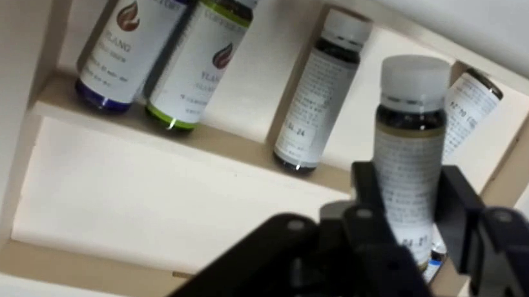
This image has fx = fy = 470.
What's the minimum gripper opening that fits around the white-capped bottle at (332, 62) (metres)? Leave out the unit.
0.023
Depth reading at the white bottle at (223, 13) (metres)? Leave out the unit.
0.194
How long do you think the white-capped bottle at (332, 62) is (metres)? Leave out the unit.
0.078
